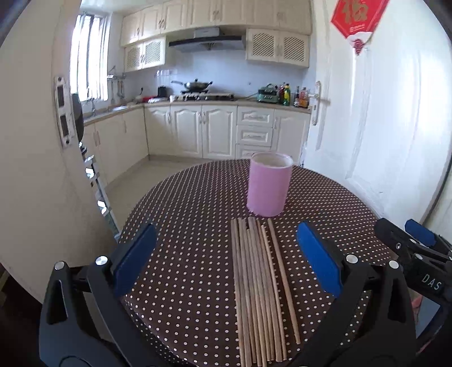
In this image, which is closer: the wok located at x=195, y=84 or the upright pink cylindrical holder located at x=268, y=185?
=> upright pink cylindrical holder
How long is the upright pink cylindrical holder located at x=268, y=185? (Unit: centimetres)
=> 12.9
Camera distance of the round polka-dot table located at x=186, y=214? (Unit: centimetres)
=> 33.3
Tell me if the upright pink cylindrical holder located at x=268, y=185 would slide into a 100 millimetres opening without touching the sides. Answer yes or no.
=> Yes
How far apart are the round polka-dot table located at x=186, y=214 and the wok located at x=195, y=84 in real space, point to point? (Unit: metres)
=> 1.995
